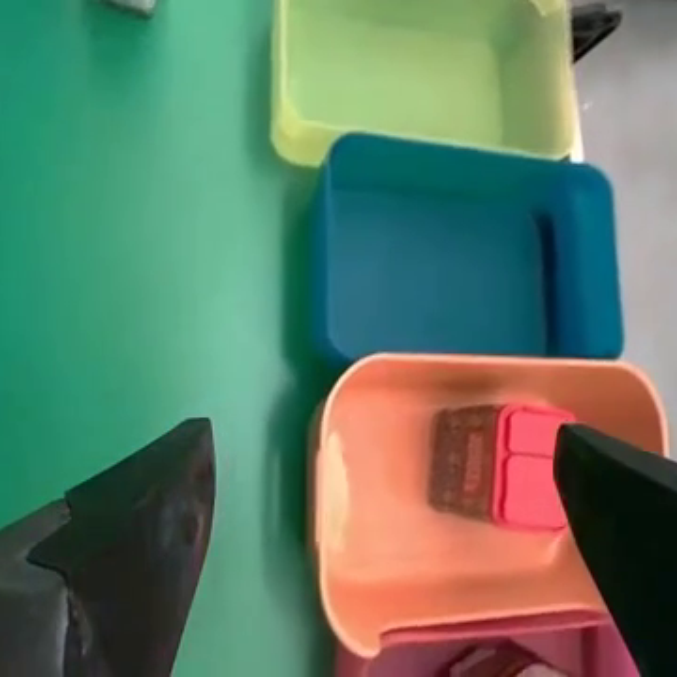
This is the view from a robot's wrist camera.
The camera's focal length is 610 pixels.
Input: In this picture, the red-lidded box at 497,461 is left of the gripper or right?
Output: Going by the photo, right.
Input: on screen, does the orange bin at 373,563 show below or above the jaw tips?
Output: The orange bin at 373,563 appears below the jaw tips in the photo.
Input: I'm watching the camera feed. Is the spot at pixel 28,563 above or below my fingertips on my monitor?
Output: In the image, the spot at pixel 28,563 is below the fingertips.
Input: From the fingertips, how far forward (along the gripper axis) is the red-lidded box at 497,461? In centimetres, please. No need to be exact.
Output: Something like 17 cm.
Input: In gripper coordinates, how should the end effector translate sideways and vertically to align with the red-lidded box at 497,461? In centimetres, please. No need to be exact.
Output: You'd move 7 cm right and 11 cm down.
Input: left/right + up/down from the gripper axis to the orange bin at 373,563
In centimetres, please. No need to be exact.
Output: Move the gripper 1 cm right and 20 cm down.
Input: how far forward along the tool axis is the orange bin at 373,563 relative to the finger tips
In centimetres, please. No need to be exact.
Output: Something like 20 cm.
